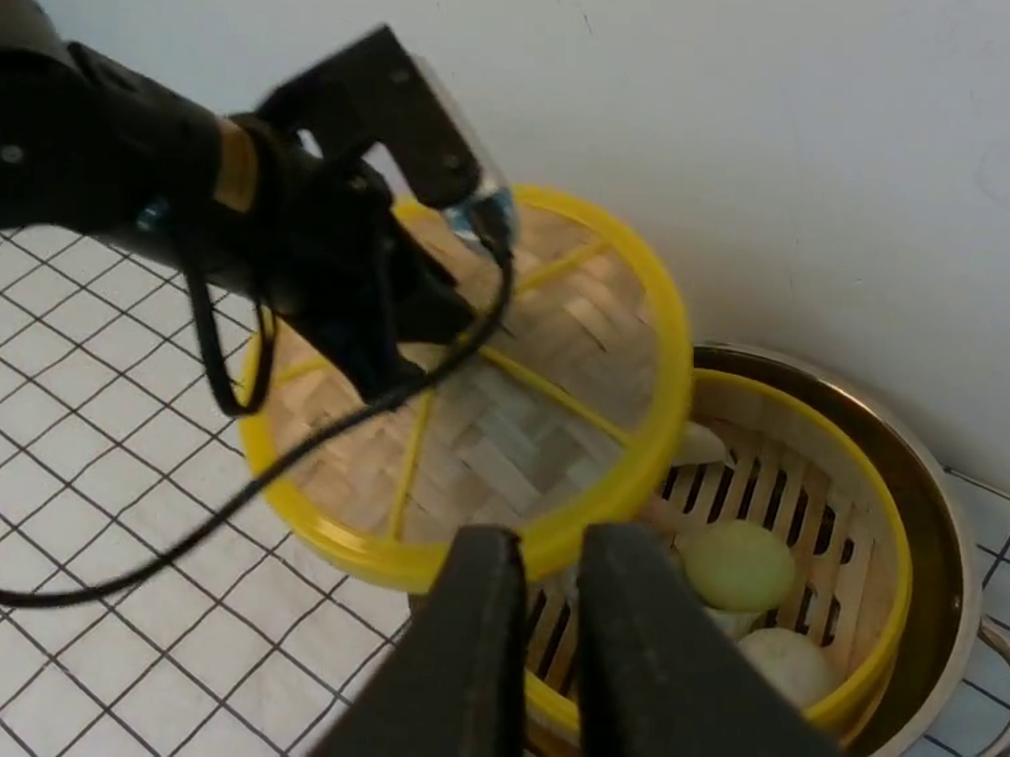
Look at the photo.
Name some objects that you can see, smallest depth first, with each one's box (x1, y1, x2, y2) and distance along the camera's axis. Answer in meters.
green dumpling: [676, 519, 796, 614], 0.608 m
yellow bamboo steamer basket: [526, 369, 912, 753], 0.671 m

